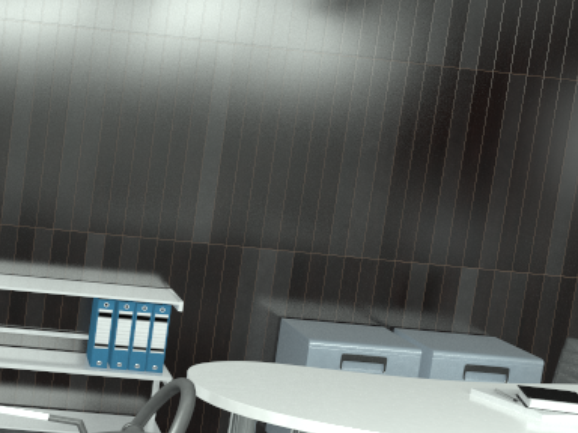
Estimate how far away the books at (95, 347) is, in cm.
569.5
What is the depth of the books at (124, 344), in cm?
570.2
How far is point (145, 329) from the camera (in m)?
5.672
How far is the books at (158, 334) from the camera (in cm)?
571.5
